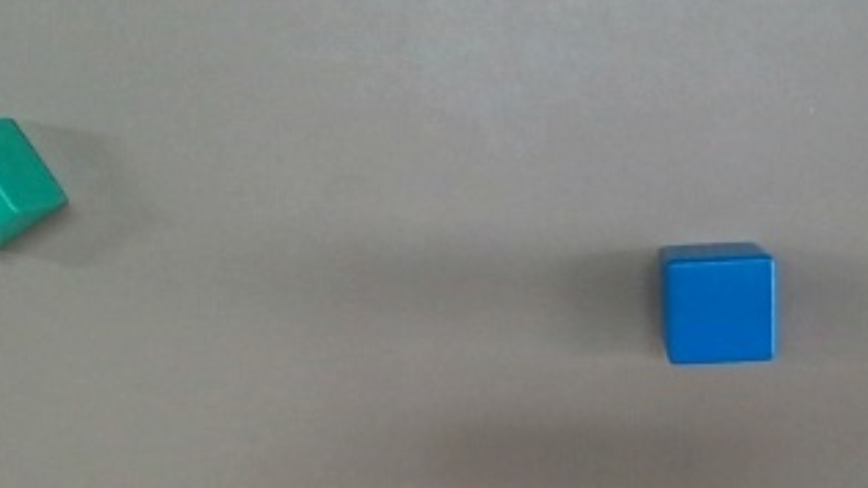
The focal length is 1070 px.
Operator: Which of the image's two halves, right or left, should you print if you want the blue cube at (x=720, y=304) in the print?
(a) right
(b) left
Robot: (a)
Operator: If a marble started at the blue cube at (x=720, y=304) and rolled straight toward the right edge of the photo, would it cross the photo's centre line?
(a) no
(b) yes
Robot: (a)
